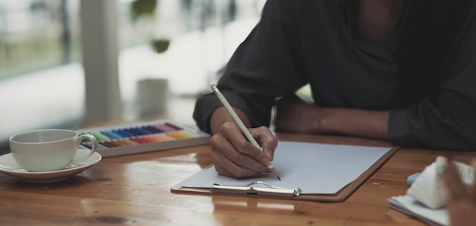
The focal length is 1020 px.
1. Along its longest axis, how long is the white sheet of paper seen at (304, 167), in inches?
12.5 inches
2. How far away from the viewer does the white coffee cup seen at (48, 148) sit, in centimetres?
144.7 centimetres
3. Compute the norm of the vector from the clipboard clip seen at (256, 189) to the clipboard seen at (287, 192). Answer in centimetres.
4.2 centimetres
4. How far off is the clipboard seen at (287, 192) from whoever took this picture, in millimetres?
1363 millimetres
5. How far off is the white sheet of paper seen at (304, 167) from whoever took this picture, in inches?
59.1 inches
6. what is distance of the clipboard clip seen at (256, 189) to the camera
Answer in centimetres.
137.5 centimetres
